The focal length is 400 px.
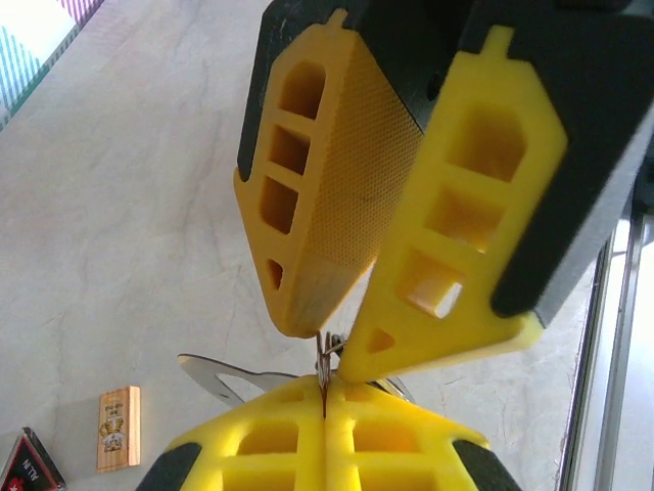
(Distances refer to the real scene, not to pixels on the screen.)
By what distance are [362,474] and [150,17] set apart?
677mm

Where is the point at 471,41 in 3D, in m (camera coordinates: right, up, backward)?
(0.022, 0.030, -0.057)

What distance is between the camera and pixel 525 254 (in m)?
0.05

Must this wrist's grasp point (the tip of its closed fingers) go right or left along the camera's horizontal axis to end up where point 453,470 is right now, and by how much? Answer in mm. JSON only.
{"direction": "right", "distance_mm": 18}

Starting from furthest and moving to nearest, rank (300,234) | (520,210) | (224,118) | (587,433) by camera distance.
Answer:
1. (224,118)
2. (587,433)
3. (300,234)
4. (520,210)

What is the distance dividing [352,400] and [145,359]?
32.4 centimetres

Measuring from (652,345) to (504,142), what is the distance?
0.31 metres

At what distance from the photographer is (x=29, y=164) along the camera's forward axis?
495mm

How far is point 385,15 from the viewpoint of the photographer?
0.237 feet

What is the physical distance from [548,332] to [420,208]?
0.929 feet

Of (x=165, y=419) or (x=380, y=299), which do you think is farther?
(x=165, y=419)

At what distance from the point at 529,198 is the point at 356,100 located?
3.7 cm

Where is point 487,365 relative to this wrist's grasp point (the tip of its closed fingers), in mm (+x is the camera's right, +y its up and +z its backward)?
(121, -52, -200)

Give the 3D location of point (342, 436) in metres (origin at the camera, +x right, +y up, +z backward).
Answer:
(0.004, -0.031, -0.066)

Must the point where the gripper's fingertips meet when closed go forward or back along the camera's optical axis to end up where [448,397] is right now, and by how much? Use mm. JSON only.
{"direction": "forward", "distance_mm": 197}

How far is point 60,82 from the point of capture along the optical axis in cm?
55.4

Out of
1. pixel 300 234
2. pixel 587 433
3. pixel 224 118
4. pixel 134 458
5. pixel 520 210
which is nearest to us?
pixel 520 210

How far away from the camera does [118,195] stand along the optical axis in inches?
17.29

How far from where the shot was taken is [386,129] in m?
0.09

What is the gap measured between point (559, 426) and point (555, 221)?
281 millimetres

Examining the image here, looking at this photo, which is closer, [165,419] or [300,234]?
[300,234]

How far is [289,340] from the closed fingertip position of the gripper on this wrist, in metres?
0.24

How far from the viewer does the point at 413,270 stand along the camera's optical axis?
69 mm

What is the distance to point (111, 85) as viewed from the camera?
1.724 feet

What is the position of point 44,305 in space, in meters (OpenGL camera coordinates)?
(-0.278, -0.058, -0.399)

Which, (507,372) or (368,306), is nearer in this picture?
(368,306)

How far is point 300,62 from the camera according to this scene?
78 millimetres
